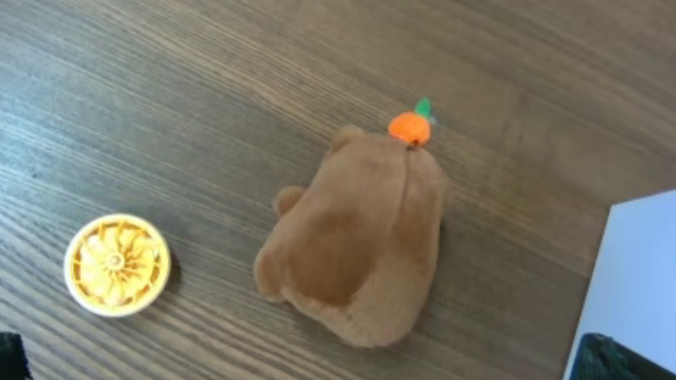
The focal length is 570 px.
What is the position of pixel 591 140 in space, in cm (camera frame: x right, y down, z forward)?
(17.8, -3.5, 41.0)

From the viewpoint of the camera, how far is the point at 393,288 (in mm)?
257

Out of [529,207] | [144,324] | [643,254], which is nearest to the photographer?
[144,324]

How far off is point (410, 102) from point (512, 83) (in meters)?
0.08

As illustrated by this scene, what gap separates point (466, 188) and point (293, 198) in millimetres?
117

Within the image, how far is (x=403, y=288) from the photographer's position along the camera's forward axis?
0.26 metres

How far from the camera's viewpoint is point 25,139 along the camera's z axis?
0.992 feet

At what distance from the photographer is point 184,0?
34.7 cm

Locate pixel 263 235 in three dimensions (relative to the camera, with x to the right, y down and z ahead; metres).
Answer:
(-0.043, 0.026, 0.330)

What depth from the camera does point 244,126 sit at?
34.0 centimetres

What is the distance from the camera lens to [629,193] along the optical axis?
0.41 meters

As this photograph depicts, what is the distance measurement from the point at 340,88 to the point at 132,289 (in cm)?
17.6

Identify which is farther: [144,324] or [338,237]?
[144,324]

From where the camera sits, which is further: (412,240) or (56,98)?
(56,98)

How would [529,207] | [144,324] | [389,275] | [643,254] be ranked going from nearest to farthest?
[389,275] < [144,324] < [643,254] < [529,207]

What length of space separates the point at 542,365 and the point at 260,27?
0.27 m

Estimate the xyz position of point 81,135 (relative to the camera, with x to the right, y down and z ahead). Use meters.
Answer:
(-0.145, -0.031, 0.311)

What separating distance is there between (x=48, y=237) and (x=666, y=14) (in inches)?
18.81

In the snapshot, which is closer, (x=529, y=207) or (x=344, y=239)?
(x=344, y=239)

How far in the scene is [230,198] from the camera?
0.33 metres

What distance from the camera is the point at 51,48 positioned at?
317 mm

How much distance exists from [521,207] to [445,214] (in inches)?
2.15

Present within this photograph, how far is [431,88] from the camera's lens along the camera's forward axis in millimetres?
383
